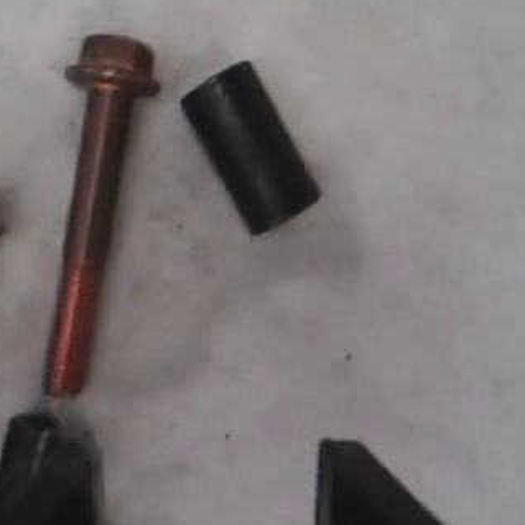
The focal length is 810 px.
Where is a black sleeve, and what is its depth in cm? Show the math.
Position in the image: (249, 145)
Edges: (214, 167), (285, 129)
Size in the image = √((285 − 214)² + (167 − 129)²) = 81 px
Real size ≈ 1.7 cm
Distance = focal length × real size / size in the image = 810 × 1.7 / 81 = 17.0 cm
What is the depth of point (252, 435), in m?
0.180
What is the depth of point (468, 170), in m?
0.189
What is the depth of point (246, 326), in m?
0.179
